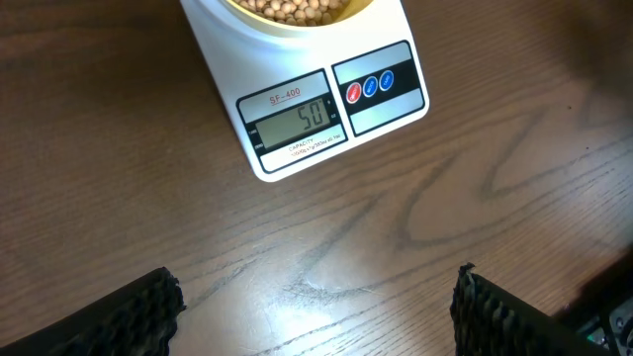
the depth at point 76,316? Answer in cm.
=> Roughly 6.5 centimetres.
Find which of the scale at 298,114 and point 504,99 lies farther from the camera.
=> Point 504,99 sits farther back.
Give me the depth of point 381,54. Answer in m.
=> Around 0.240 metres.
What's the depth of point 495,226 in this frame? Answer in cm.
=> It's about 30.0 centimetres away.
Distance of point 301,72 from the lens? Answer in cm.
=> Somewhere near 22.4 centimetres.
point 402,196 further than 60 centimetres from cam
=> no
